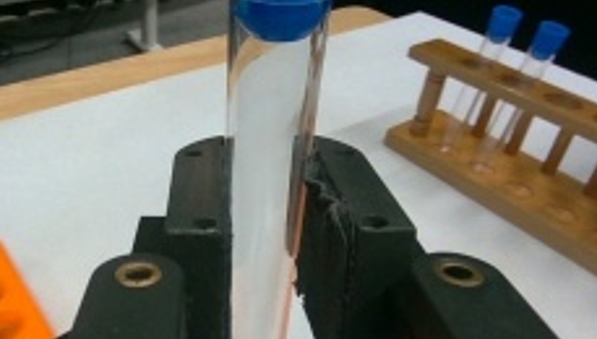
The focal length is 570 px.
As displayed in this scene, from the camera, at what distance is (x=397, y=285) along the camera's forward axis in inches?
3.06

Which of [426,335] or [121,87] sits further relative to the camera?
[121,87]

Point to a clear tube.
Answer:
[272,194]

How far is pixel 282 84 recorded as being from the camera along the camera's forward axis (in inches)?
2.84

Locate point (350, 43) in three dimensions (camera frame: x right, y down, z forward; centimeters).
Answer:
(5.5, -14.1, 64.6)

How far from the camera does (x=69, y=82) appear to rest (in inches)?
20.97

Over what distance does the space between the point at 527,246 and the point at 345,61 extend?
28.1 centimetres

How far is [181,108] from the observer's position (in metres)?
0.482

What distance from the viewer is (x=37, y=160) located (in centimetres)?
39.2

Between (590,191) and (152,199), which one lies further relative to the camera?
(590,191)

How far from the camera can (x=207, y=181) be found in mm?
90

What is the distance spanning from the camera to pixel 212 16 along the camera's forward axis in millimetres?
2338

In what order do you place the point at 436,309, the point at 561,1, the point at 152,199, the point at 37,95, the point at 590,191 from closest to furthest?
the point at 436,309
the point at 152,199
the point at 590,191
the point at 37,95
the point at 561,1

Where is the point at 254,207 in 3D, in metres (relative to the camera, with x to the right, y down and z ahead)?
(-0.007, 0.005, 0.082)

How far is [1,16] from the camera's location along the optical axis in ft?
6.749

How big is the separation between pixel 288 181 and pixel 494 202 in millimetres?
362

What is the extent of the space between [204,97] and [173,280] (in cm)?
44.6

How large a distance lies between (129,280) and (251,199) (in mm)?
21
